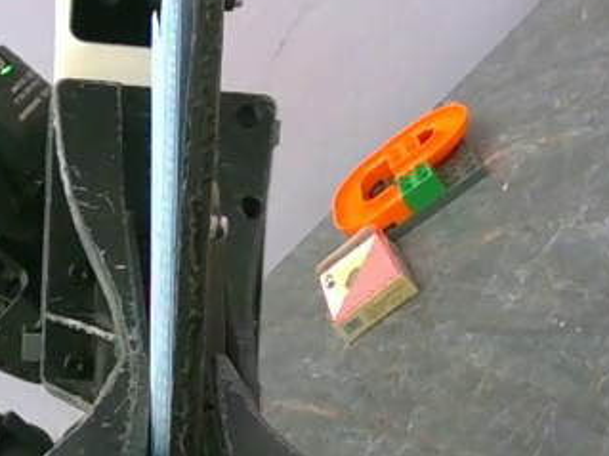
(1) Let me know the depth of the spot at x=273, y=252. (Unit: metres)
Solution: Depth: 0.910 m.
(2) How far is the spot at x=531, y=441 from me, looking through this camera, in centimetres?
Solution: Close to 42.8 cm.
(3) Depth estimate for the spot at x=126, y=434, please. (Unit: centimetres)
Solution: Close to 10.0 cm.
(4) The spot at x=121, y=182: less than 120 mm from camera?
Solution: No
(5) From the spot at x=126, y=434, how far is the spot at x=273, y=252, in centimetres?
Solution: Looks like 81.0 cm.
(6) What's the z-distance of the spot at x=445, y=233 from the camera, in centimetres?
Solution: About 65.3 cm.
